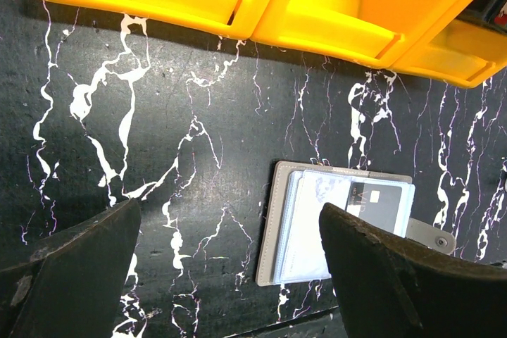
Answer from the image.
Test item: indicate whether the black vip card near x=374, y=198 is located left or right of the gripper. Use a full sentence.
To reach the black vip card near x=374, y=198, the hand has to go right.
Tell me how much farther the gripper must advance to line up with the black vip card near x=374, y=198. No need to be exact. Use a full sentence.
In the gripper's forward direction, the gap from the tips to the black vip card near x=374, y=198 measures 8 centimetres.
